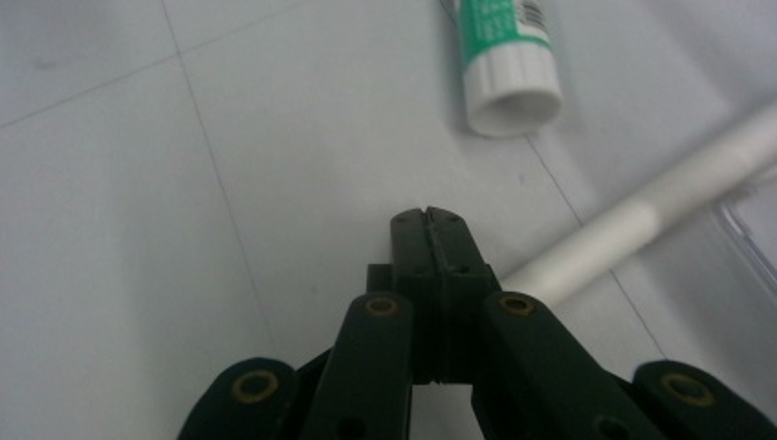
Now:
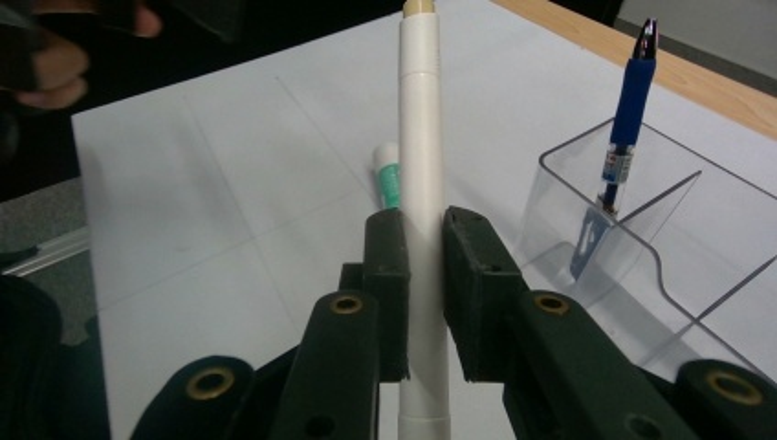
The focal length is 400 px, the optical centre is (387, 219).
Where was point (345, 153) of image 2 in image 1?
out of view
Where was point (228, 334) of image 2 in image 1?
[115, 249]
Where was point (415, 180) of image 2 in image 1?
moved
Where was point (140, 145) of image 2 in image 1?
out of view
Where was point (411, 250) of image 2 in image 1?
moved
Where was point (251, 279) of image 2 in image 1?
[169, 138]
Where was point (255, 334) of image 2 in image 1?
[166, 257]
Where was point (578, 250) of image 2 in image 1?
out of view
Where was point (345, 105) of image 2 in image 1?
out of view
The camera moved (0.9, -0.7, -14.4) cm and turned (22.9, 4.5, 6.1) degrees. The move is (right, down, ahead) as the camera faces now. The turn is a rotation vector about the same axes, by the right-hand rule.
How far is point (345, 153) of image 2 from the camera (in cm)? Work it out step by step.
Match in image 1: out of view, so can't triangulate
Depth ≈ 34.3 cm
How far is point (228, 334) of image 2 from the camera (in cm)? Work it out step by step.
Match in image 1: (115, 249)
Lens distortion: small
With the camera's turn undone = (115, 249) rotated by (-22.9, -4.5, -6.1) degrees = (37, 472)
Disparity in x = 37 − 228 = -191 px
Pixels from centre = 37 − 387 = -350 px
Depth = (focal length × move right − pixels from centre × move ahead) / disparity = (400 × 0.9 − (-350) × (-14.4)) / (-191) = (360 − 5040) / (-191) = -4680 / (-191) = 24.5 cm
